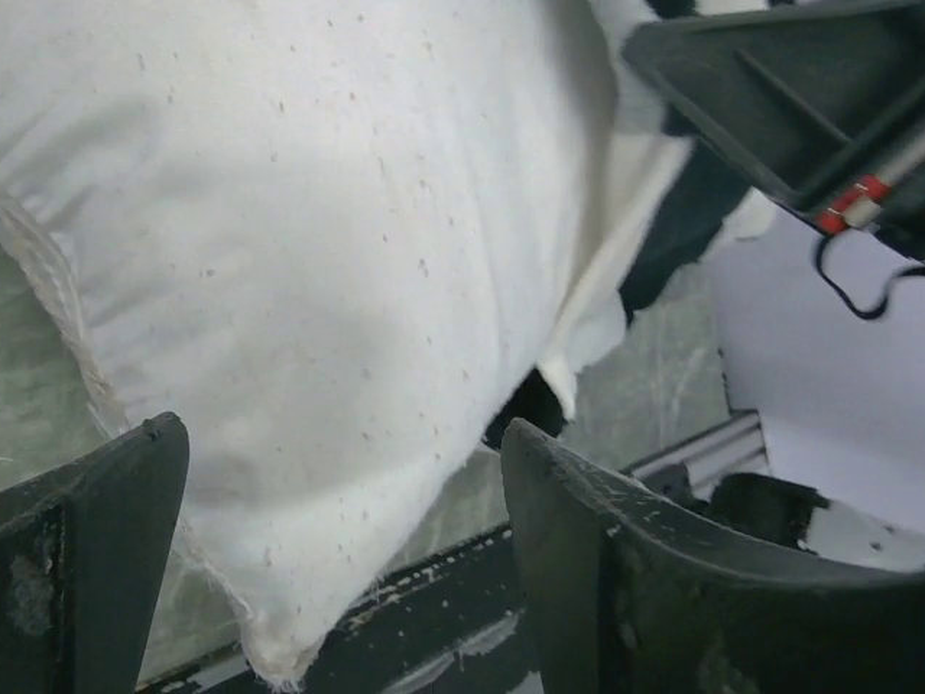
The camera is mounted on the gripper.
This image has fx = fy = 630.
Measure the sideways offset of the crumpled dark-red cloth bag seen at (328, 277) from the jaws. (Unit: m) no crumpled dark-red cloth bag in view
